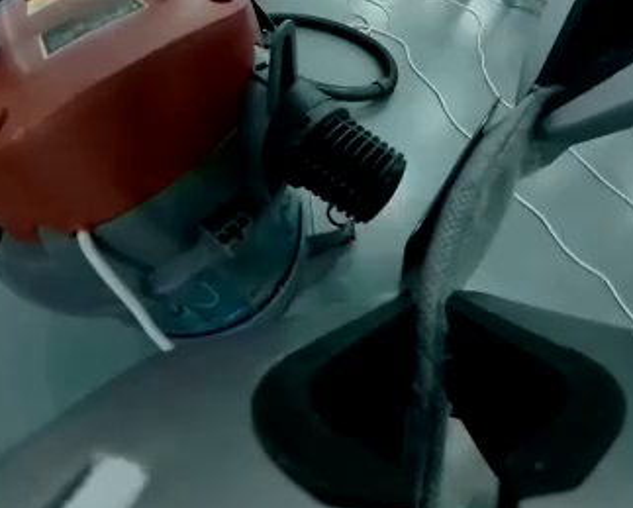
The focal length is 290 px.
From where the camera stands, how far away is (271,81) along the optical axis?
0.479ft

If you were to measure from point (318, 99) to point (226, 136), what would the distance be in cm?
5.6

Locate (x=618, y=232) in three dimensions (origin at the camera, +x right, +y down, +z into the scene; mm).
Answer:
(788, 9, 542)

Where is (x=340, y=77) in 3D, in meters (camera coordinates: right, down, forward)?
(0.038, -0.450, 0.688)

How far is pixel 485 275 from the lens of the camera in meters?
0.525

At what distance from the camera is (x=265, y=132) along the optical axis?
15.7cm

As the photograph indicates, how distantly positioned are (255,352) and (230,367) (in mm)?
44

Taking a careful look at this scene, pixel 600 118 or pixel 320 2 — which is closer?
pixel 600 118

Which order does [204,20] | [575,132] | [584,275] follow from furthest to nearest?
[584,275] > [204,20] > [575,132]

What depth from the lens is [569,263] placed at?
523 mm

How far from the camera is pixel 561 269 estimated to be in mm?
522

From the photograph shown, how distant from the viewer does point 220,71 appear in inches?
5.32

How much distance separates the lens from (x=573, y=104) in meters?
0.082

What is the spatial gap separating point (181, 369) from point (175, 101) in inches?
17.26

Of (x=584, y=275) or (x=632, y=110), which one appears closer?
(x=632, y=110)

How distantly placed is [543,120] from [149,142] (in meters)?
0.185

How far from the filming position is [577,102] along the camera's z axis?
0.080 meters

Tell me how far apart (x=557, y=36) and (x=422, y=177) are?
20.93 inches

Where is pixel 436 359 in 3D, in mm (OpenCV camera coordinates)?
(40, 40, 105)

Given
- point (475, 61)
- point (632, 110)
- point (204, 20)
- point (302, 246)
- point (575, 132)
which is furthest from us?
point (475, 61)

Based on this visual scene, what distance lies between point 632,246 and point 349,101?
0.863m

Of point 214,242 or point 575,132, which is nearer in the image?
point 575,132

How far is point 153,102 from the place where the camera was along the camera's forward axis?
0.393 feet
